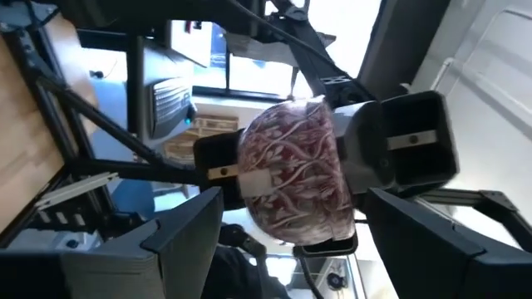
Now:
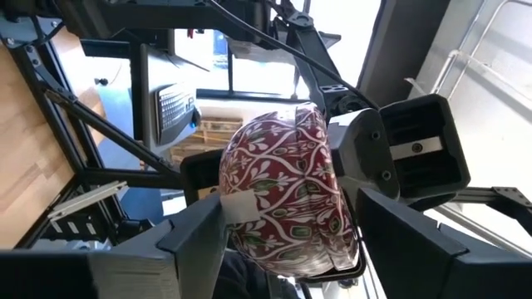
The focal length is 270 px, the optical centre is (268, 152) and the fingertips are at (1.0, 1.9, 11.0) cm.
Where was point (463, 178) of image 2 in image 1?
[453, 169]
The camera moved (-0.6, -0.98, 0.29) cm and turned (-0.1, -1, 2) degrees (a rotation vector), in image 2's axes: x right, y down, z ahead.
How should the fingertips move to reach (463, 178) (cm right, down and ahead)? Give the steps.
In image 1: (453, 169)
Lens distortion: small
Without the rotation = (453, 169) rotated by (0.1, 1, -2) degrees = (460, 162)
Parallax in y = 162 − 178 = -16 px
Pixels from centre = 162 − 152 = 10 px
Depth = (focal length × move down − pixels from centre × move ahead) / parallax = (270 × (-0.98) − 10 × 0.29) / (-16) = (-264.6 − 2.9) / (-16) = -267.5 / (-16) = 16.7 cm
Right of the camera ≈ 12.2 cm
Down from the camera ≈ 1.6 cm
From the fingertips = (right, down, depth) − fingertips = (12.2, 1.6, 16.7) − (1.0, 1.9, 11.0) = (11.2, -0.3, 5.7) cm
Between the fingers? no
